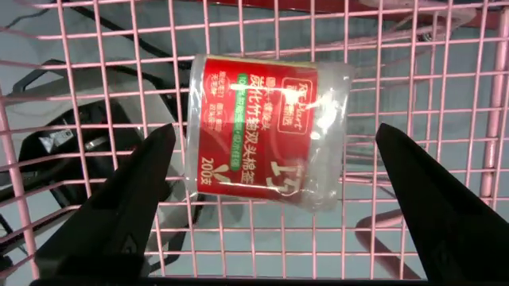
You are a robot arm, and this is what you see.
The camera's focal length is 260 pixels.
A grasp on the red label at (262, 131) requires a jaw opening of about 2.3 inches.
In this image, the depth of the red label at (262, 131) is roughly 5.5 inches.
